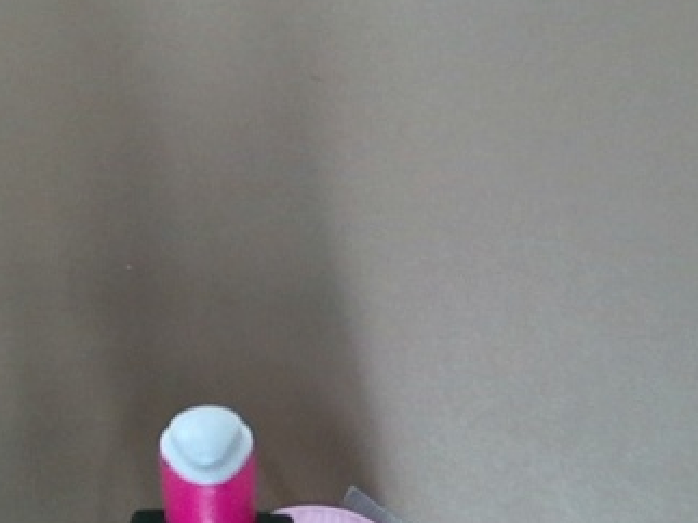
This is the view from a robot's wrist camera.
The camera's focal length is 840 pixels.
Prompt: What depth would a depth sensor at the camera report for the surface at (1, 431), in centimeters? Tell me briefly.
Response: I'd say 27.4 cm.

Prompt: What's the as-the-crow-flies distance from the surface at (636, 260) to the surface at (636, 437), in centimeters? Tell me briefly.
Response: Somewhere around 5.7 cm.

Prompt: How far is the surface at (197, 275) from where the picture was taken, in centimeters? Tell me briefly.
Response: It's 28.1 cm away.

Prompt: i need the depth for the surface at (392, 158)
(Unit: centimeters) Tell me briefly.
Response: Around 28.6 cm.

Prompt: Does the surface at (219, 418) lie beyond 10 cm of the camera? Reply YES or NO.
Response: YES

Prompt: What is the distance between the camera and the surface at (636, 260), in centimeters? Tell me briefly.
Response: Around 28.0 cm.

